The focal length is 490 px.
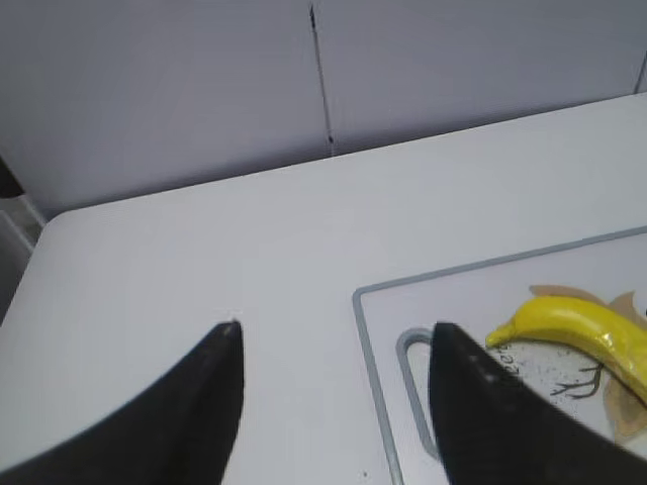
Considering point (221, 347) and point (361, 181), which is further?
point (361, 181)

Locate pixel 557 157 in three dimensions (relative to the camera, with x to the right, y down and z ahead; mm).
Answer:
(254, -79, 550)

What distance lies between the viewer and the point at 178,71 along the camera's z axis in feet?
1.814

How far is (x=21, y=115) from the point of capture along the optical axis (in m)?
0.563

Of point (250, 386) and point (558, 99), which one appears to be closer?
point (250, 386)

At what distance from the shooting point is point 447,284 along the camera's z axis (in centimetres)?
46.1

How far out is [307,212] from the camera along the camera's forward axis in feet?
1.864

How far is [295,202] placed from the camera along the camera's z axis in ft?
1.918

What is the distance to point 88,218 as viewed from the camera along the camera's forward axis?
642 millimetres

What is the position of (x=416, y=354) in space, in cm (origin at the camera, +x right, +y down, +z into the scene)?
(7.6, 10.7, 42.3)

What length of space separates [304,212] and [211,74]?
0.187 meters

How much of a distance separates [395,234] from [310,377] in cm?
17.4

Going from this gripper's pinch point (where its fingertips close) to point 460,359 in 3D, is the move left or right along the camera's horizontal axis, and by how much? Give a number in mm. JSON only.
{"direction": "right", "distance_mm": 24}

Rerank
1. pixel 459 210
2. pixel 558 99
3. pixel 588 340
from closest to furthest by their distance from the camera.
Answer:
pixel 588 340, pixel 459 210, pixel 558 99

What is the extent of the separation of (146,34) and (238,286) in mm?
280

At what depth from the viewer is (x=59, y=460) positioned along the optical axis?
6.6cm

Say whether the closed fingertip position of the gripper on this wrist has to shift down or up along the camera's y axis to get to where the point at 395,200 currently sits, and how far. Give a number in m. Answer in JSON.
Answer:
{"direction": "up", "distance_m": 0.064}

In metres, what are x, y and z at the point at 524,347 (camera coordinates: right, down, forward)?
(0.160, 0.096, 0.405)

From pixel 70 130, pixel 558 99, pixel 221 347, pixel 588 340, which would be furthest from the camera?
pixel 558 99

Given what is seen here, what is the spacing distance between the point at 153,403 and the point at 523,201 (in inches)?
19.51

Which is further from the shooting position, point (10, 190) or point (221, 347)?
point (10, 190)

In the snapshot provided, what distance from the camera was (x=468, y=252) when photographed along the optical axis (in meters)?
0.485

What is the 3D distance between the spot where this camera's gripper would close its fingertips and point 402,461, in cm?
28.7

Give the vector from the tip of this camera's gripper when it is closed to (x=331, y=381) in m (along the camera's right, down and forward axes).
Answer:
(0.002, 0.098, 0.302)

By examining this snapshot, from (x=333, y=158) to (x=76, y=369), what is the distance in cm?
36.7

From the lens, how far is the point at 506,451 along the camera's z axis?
0.239ft
